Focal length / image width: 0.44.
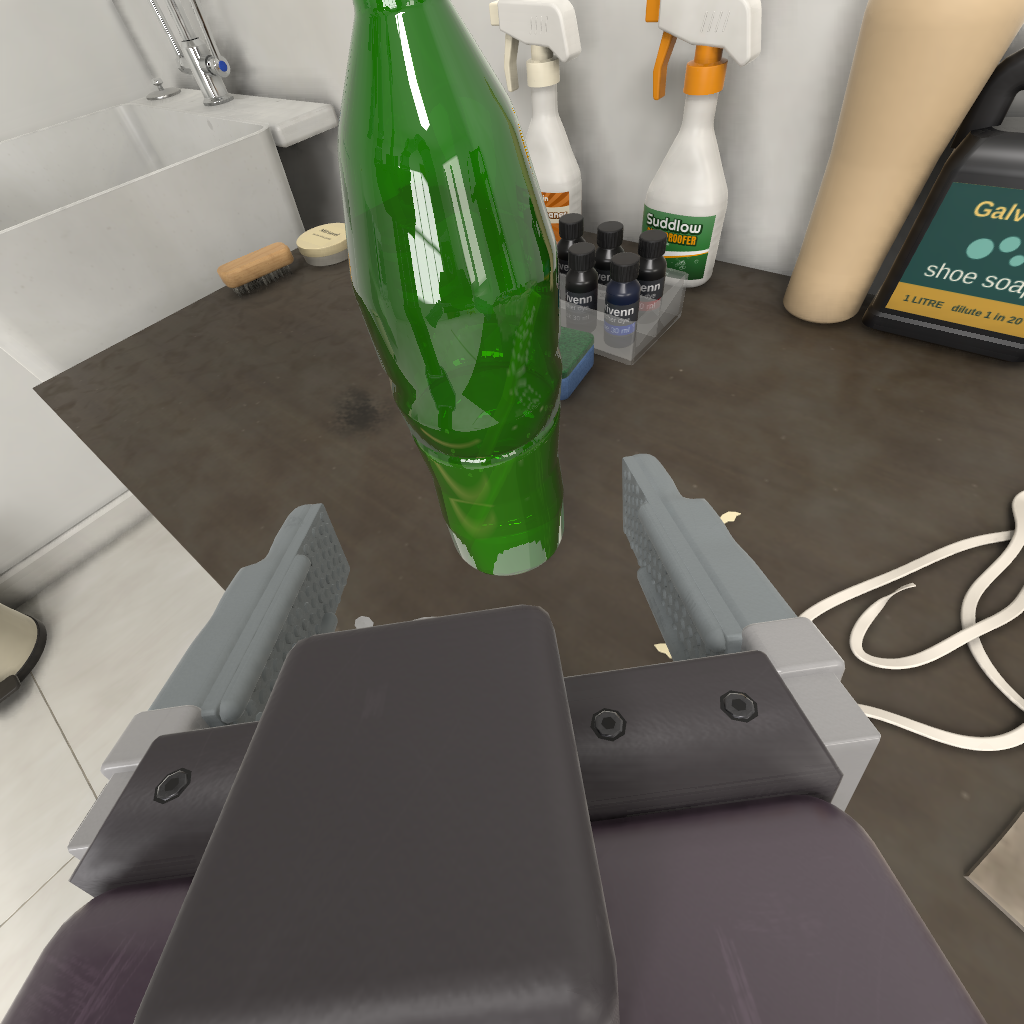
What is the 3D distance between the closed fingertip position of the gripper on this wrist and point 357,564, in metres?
0.223

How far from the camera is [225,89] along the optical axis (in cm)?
85.9

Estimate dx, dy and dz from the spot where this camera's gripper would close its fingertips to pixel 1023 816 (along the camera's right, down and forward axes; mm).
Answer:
(248, 140, 63)

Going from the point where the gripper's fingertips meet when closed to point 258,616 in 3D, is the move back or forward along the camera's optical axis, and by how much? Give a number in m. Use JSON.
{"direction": "back", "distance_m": 0.049}

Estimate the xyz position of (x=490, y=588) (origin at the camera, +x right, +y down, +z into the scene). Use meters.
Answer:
(-0.015, 0.053, 0.327)

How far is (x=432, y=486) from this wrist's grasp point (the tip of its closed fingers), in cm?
24.0

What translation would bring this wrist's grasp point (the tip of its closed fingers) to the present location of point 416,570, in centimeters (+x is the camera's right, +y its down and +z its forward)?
(-5.8, 4.1, 18.5)

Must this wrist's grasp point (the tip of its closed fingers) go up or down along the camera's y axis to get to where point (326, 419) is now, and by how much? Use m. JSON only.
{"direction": "up", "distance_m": 0.090}

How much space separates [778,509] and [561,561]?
0.160m

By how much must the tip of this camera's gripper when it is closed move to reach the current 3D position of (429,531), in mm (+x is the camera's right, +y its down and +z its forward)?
(-52, 14, 205)

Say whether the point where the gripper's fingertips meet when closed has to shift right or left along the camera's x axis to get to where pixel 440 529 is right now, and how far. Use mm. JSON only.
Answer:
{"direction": "left", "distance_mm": 43}

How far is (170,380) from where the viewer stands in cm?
53.0

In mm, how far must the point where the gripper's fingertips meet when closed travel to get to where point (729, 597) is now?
85

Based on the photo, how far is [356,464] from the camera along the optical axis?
1.364 ft

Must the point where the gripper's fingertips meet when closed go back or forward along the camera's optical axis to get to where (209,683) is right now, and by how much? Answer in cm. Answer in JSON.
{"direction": "back", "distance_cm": 6.5}

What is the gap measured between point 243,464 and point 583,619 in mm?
335

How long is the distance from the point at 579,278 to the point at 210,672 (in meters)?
0.444

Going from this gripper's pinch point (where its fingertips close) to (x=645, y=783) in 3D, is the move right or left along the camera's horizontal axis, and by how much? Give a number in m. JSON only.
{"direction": "right", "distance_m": 0.027}

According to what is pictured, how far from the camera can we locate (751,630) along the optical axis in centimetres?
8.5

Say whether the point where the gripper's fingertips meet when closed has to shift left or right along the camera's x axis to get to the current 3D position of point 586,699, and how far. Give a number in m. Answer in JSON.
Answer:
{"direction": "right", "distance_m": 0.022}
